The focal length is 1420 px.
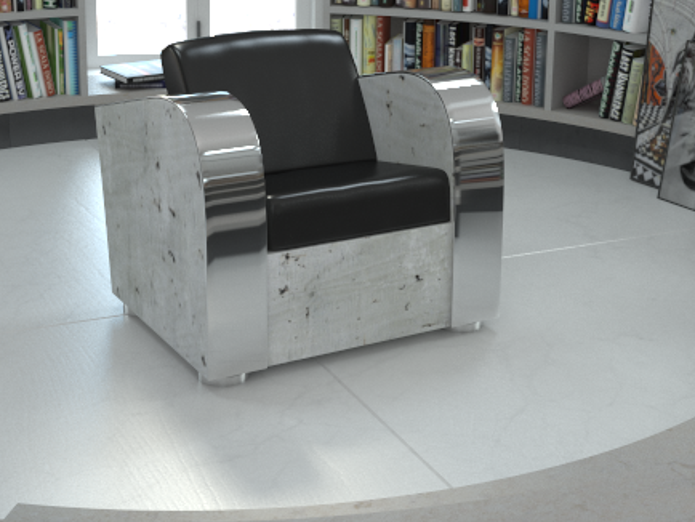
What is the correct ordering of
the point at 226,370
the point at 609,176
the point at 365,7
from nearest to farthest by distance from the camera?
1. the point at 226,370
2. the point at 609,176
3. the point at 365,7

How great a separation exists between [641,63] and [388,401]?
221cm

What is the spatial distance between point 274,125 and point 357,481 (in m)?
1.14

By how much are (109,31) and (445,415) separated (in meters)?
28.2

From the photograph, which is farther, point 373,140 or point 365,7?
point 365,7

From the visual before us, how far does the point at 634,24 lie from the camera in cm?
501

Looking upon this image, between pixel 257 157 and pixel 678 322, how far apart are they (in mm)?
1273

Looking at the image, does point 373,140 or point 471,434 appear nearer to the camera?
point 471,434

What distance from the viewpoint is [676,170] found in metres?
4.77

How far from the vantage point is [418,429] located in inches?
125

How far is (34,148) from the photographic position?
539cm

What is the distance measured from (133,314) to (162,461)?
2.72 feet

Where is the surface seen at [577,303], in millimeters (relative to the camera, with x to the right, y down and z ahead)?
(633, 117, 3904)

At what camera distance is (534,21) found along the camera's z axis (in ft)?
17.2

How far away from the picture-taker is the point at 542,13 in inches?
208

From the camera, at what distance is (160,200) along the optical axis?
11.3ft

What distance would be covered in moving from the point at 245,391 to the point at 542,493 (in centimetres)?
129

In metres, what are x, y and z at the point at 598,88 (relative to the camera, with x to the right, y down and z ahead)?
(0.93, -0.64, 5.22)

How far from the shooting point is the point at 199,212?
10.6ft

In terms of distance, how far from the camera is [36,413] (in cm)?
326

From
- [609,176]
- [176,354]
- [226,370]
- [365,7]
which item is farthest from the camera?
[365,7]

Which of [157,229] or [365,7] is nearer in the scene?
[157,229]

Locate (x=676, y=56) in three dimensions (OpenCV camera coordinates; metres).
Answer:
(1.14, -0.70, 4.80)
